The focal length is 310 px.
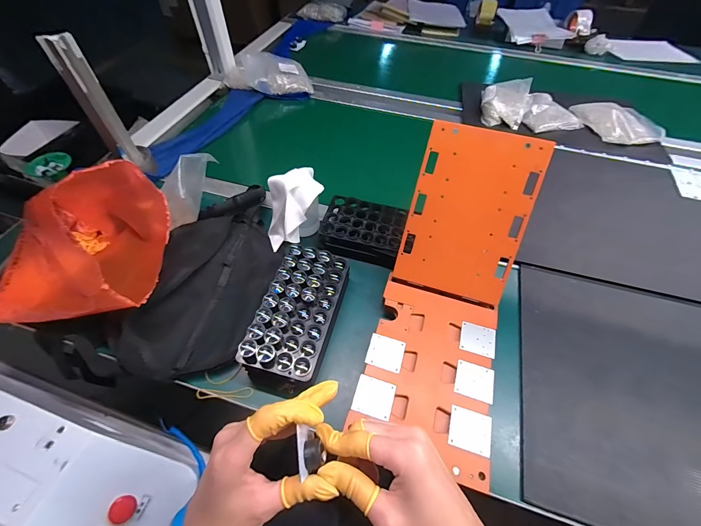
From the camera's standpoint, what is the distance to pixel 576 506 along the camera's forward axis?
35.1 centimetres

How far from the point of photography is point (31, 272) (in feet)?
1.469

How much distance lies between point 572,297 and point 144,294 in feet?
2.123

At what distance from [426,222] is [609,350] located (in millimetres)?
331

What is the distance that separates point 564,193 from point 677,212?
212 millimetres

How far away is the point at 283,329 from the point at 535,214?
56.5 centimetres

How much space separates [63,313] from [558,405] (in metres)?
0.681

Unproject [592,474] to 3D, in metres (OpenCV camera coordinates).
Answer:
(0.287, 0.251, 0.367)

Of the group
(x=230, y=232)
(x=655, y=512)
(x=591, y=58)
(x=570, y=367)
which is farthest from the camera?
(x=591, y=58)

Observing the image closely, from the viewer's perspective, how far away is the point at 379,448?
234 mm

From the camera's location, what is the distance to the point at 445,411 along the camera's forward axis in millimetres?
382

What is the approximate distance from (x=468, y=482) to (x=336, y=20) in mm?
1470

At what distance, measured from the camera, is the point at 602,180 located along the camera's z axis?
0.647 meters

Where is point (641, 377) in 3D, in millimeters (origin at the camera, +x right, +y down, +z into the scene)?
(412, 163, 439)

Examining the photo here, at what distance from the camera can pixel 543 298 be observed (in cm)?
51.0

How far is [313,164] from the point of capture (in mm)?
1106

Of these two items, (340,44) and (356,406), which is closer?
(356,406)

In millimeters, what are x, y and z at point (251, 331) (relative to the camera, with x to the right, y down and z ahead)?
(-128, 88, 398)

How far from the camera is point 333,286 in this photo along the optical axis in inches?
18.32

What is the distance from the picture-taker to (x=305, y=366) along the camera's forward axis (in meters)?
0.393

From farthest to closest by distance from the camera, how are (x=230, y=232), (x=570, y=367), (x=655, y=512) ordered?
1. (x=230, y=232)
2. (x=570, y=367)
3. (x=655, y=512)

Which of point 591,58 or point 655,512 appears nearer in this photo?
point 655,512

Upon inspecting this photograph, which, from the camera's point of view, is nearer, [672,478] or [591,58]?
[672,478]
